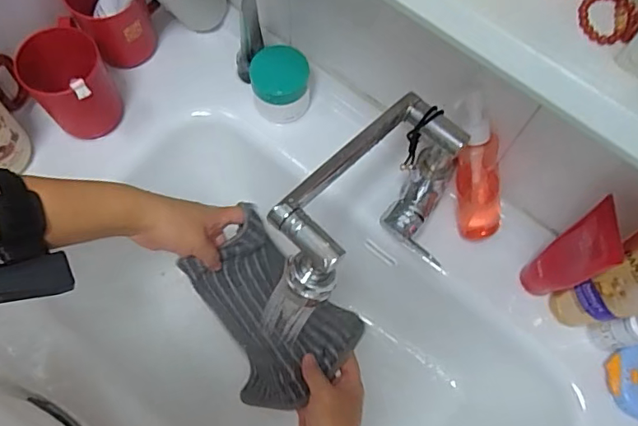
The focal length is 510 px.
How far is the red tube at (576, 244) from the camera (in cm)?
49.9
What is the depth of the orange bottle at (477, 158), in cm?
52.9
